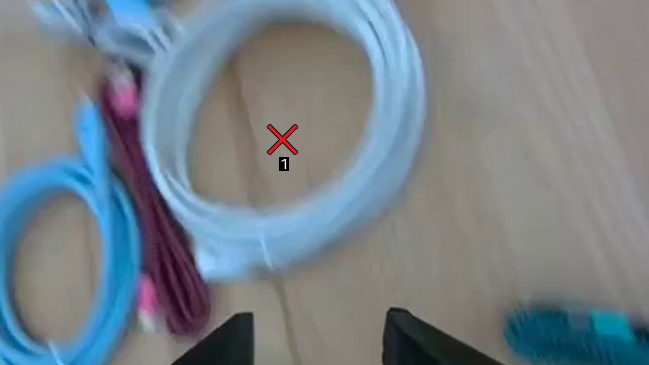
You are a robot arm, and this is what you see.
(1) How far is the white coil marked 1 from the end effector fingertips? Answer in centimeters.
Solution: 14.1
